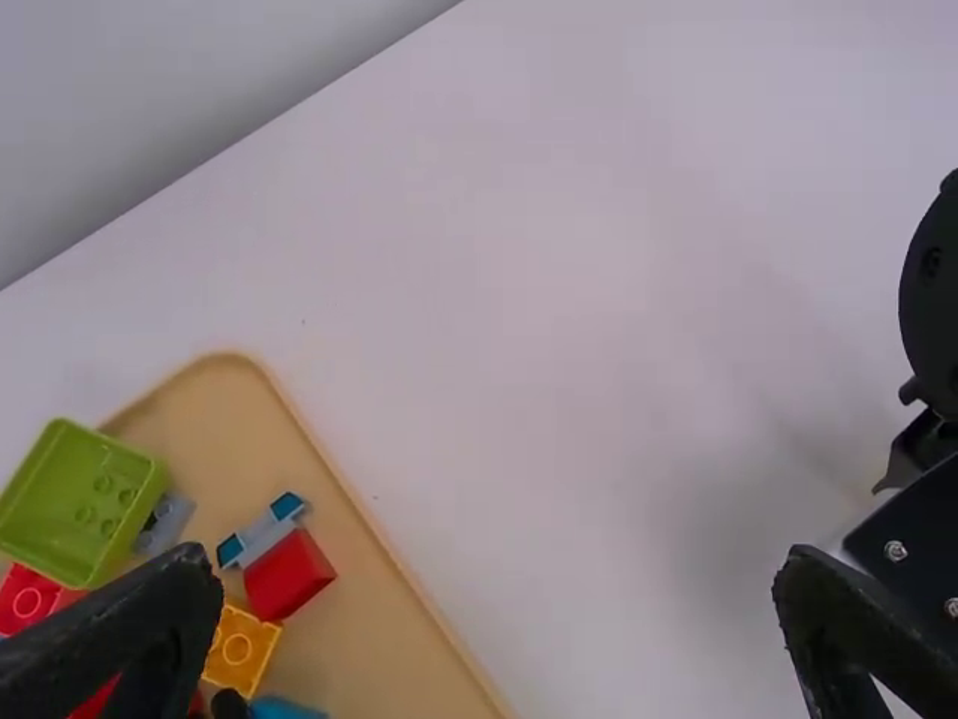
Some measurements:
Prompt: Suppose a hand presses on the camera-view right side of the small yellow block seen at (241, 649) and shoves it sideways; will the small yellow block seen at (241, 649) go away from the gripper or toward the gripper?
A: toward the gripper
B: away from the gripper
Response: B

Prompt: Counting objects from the left edge of the photo, would the red block seen at (288, 572) be counted before the lime green block seen at (83, 505)?
A: yes
B: no
Response: B

Prompt: With pixel rows counted downward from the top edge, which has the larger row number, the small yellow block seen at (241, 649) or the lime green block seen at (83, 505)?
A: the small yellow block
B: the lime green block
Response: A

Prompt: From the camera's view, can you rule out the small yellow block seen at (241, 649) being to the right of the lime green block seen at (83, 505)?
A: yes
B: no
Response: B

